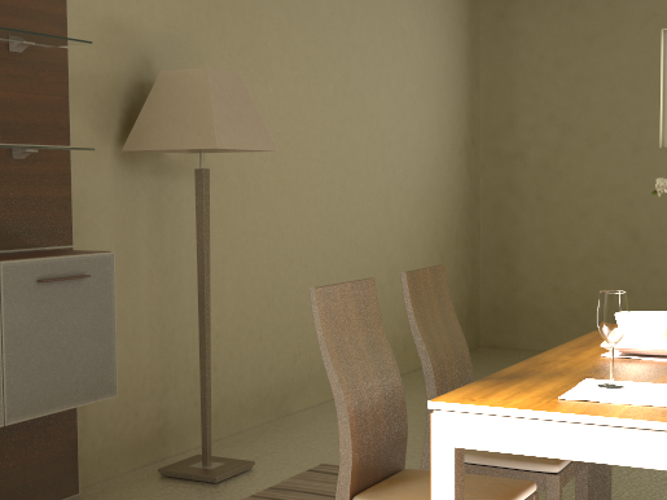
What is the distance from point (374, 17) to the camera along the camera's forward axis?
7.26 m

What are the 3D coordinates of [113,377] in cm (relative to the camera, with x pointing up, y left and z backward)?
(-49, 85, -444)

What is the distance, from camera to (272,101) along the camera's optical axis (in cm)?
618

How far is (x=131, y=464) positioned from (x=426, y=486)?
2446mm

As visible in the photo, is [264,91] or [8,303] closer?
[8,303]

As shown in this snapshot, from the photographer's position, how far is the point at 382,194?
7407 millimetres

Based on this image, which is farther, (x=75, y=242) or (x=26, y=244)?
(x=75, y=242)

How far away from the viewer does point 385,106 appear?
742 cm

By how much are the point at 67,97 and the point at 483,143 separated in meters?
4.79

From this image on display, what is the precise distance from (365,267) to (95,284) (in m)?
3.08

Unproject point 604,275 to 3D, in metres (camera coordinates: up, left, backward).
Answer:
(-0.19, -2.01, -8.53)

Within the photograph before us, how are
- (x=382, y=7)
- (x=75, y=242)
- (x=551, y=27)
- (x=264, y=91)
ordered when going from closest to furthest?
(x=75, y=242) → (x=264, y=91) → (x=382, y=7) → (x=551, y=27)

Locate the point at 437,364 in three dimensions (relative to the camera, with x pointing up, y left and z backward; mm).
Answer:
(-355, -321, -3550)

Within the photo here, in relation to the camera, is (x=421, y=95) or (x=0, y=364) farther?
(x=421, y=95)

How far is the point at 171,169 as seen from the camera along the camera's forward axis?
5.39 metres

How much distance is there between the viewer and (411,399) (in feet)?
22.5

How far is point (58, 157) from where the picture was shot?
15.2ft

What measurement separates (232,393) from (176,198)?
1101mm

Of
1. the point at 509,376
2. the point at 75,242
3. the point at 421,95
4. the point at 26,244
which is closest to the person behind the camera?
the point at 509,376

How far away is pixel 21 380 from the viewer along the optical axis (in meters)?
3.99

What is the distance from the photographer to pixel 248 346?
19.7ft

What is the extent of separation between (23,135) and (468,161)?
4793 millimetres

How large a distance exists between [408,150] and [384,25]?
0.87 meters
